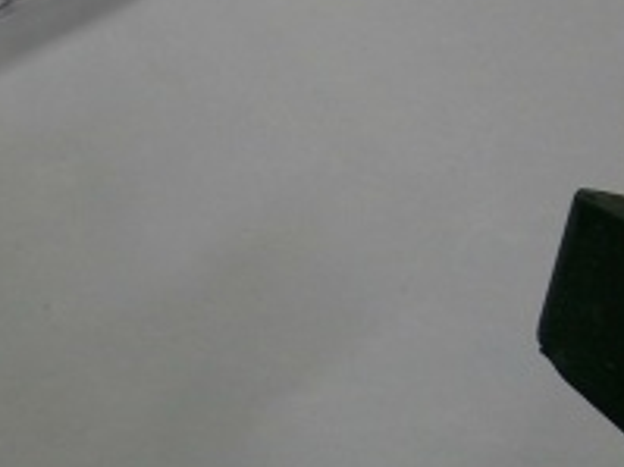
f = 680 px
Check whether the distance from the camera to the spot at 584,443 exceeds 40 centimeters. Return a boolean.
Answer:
False
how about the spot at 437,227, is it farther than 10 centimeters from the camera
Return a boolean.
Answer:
True
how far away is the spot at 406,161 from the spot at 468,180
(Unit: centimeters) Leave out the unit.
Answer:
2
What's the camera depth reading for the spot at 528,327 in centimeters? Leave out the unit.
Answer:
21
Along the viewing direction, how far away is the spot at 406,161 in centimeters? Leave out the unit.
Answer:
23
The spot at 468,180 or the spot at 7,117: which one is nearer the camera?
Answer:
spot at 7,117
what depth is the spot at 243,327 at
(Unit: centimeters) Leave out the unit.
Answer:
19
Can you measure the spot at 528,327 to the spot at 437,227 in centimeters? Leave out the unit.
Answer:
4
